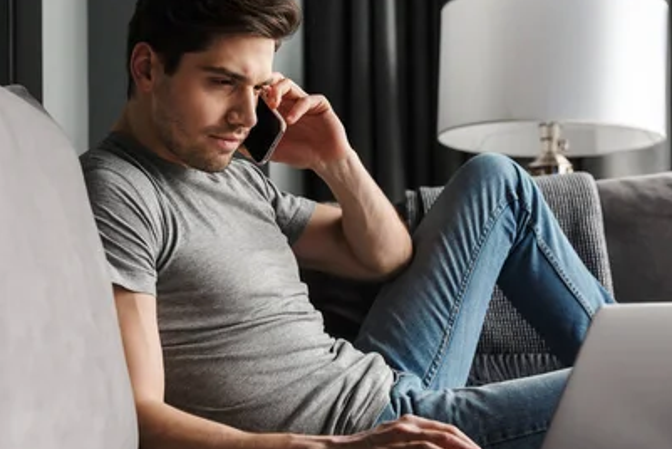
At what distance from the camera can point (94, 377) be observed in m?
0.93

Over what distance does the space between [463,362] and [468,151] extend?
137 cm

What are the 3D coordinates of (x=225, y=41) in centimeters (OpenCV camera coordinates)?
(-14, -23, 152)

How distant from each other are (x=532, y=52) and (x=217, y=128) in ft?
4.35

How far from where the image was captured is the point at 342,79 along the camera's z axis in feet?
10.8

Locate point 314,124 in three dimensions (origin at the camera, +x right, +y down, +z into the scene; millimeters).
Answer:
(-34, -156, 1912)

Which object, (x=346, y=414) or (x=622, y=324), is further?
(x=346, y=414)

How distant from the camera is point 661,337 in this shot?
1055 mm

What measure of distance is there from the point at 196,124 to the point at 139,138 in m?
0.09

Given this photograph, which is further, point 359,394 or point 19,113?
point 359,394

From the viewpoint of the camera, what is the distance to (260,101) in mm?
1655

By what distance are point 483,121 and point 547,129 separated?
204mm

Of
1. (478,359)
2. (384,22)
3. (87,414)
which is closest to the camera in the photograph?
(87,414)

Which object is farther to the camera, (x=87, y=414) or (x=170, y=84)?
(x=170, y=84)

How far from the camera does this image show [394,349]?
5.96 ft

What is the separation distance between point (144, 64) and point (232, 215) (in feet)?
0.74

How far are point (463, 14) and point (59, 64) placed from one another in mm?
918

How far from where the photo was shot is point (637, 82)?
276cm

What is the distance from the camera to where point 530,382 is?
1.50 m

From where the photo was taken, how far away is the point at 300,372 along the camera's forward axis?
1533 millimetres

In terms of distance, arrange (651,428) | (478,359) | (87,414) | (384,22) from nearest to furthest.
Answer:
(87,414) → (651,428) → (478,359) → (384,22)

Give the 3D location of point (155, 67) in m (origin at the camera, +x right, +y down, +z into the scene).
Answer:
(-0.23, -0.20, 1.56)

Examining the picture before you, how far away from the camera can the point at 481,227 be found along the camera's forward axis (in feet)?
6.12
